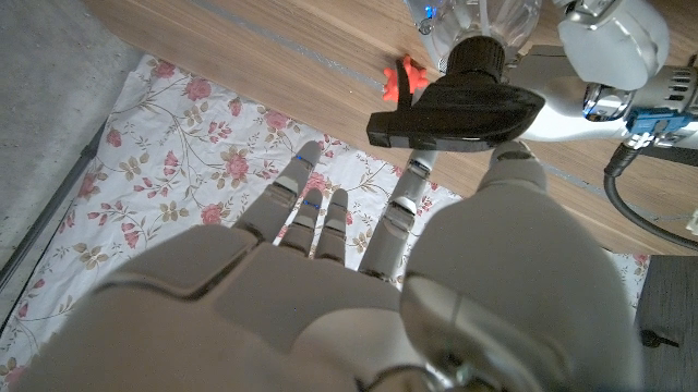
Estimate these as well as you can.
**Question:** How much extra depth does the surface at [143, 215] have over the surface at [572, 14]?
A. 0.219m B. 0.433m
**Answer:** B.

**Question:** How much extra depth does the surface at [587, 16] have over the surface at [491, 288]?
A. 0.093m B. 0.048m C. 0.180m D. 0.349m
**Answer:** A.

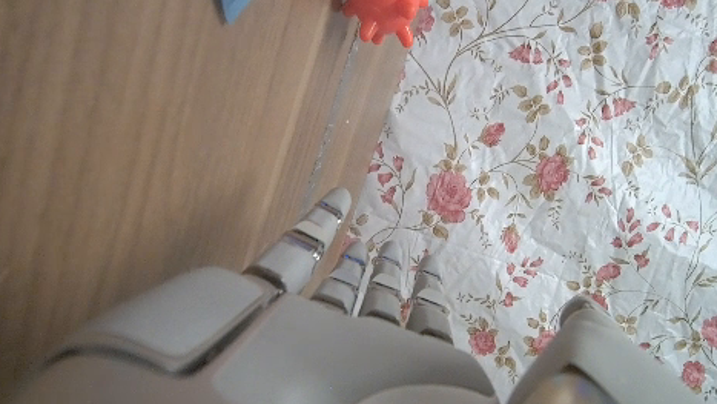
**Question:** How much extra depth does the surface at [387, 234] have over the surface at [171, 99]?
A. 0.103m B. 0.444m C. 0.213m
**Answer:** B.

